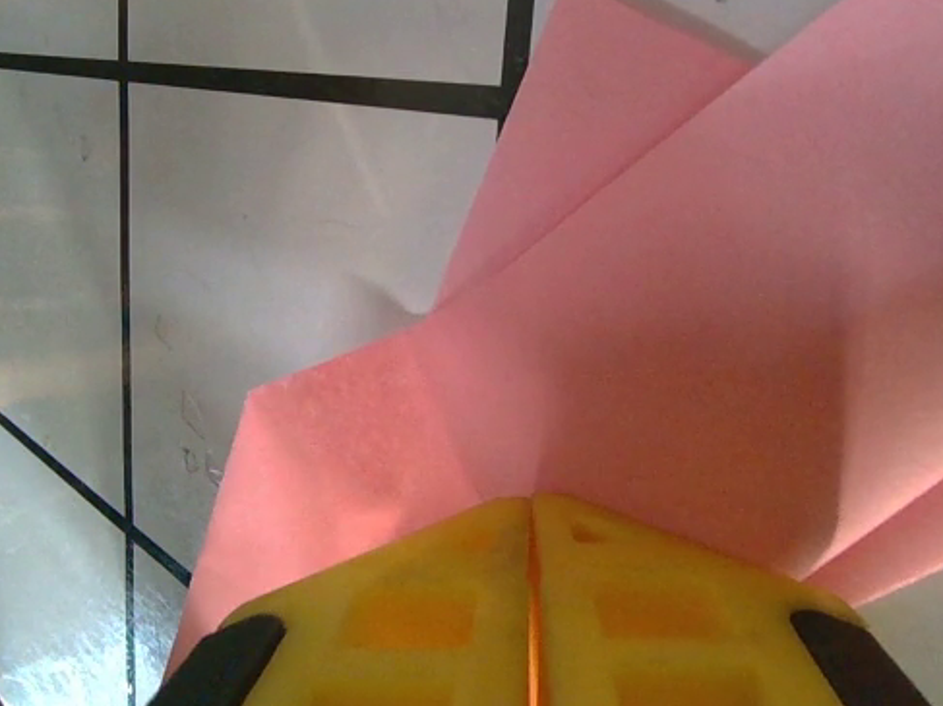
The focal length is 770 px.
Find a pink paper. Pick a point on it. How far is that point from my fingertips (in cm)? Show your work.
Where the fingertips would meet: at (535, 535), depth ≈ 9.3 cm
Pink paper: at (874, 256), depth ≈ 6.4 cm
Forward = object depth - fingertip depth = 6.4 - 9.3 = -2.9 cm
Right of the fingertips ≈ 2.8 cm
Down from the fingertips ≈ -3.4 cm
Total distance = √(forward² + right² + down²) = √((-2.9)² + 2.8² + (-3.4)²) = 5.3 cm
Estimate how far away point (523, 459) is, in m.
0.088
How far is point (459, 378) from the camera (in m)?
0.093
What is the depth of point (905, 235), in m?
0.062
